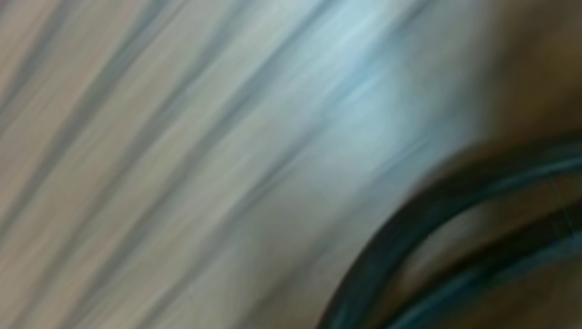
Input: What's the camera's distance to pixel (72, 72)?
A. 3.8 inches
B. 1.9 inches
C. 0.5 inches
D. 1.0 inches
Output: A
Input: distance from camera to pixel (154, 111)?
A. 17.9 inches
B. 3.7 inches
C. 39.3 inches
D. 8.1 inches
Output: B
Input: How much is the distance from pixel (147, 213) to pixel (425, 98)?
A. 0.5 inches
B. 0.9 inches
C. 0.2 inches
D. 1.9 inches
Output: D
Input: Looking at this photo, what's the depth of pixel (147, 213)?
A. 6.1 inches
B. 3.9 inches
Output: B
